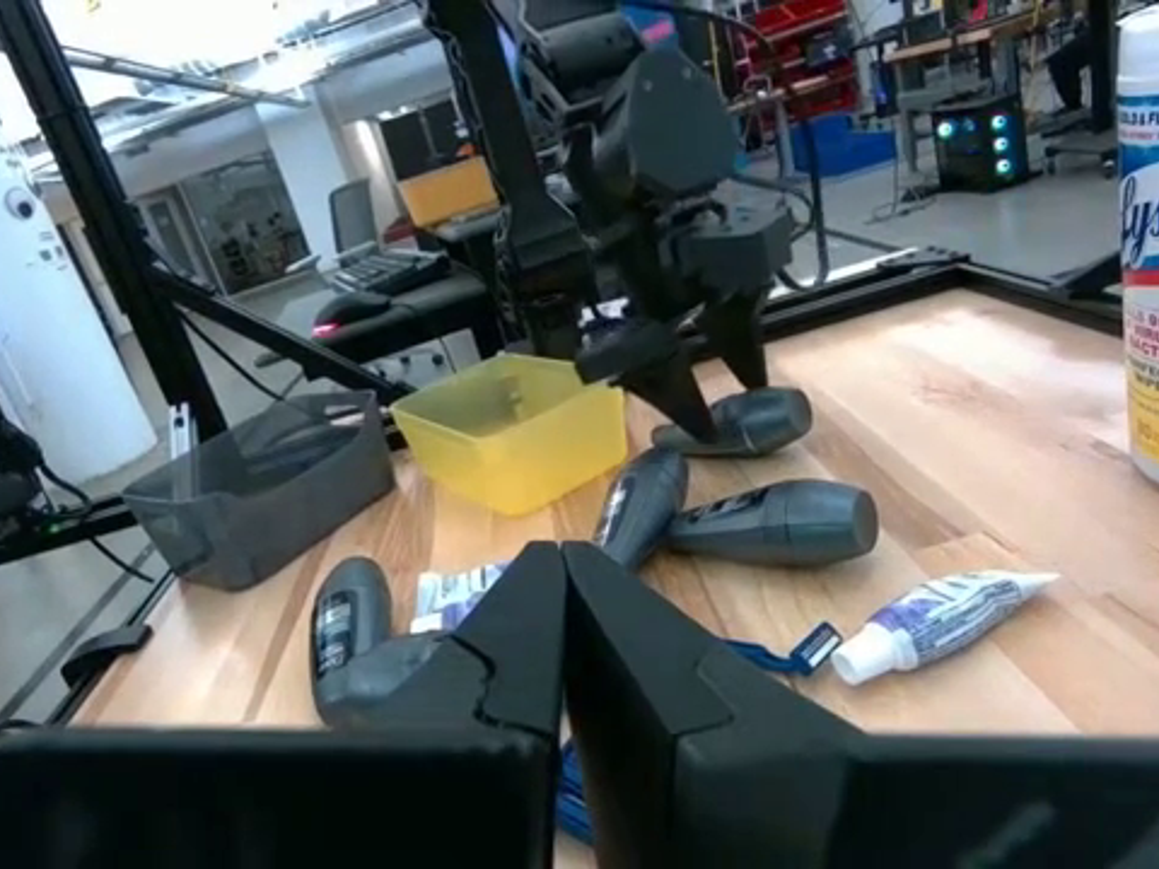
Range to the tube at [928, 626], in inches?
approximately 12.4 inches
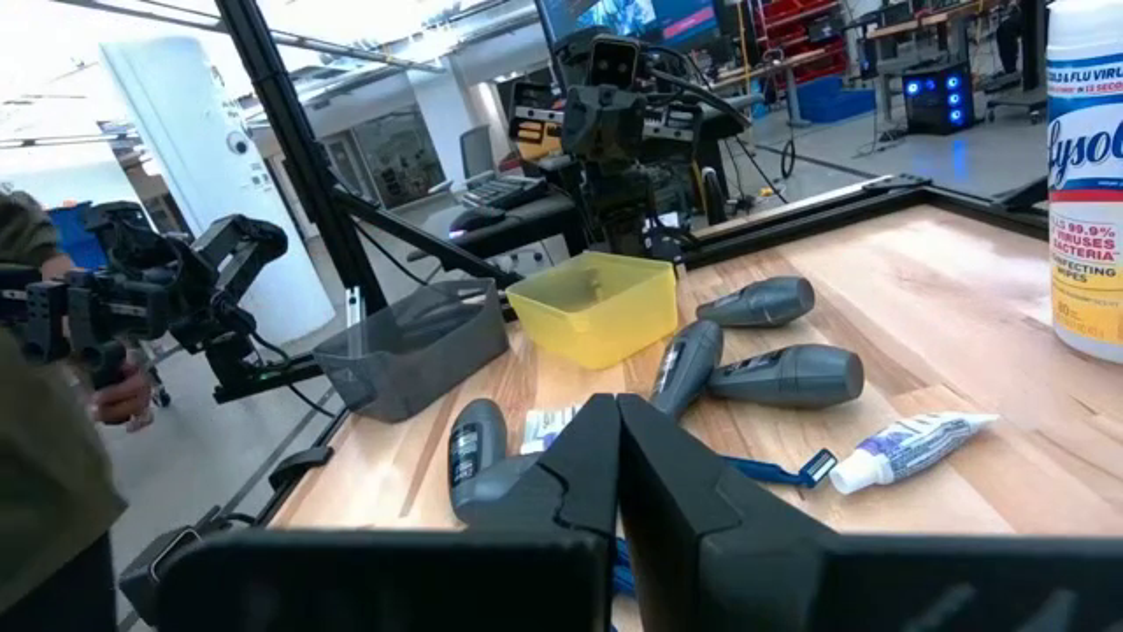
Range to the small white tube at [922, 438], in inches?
approximately 12.5 inches
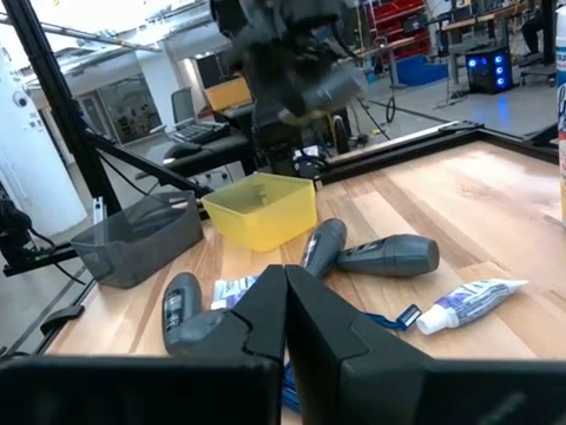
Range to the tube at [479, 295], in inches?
approximately 12.7 inches
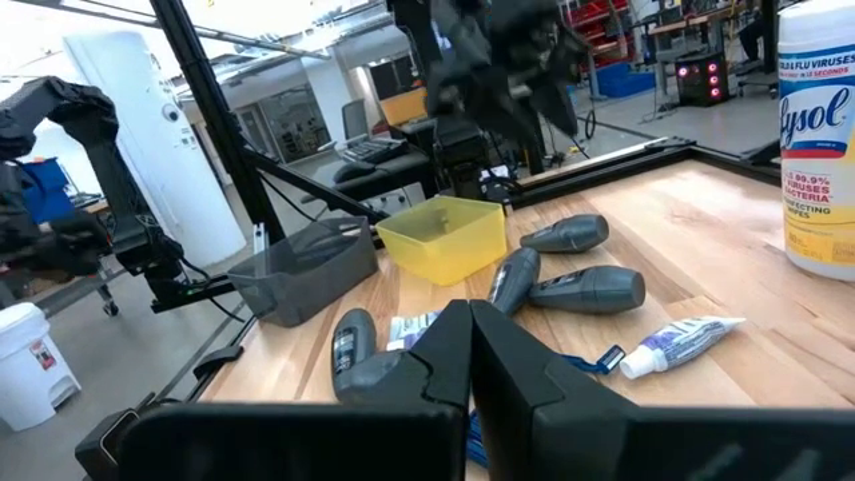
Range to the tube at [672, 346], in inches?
approximately 12.4 inches
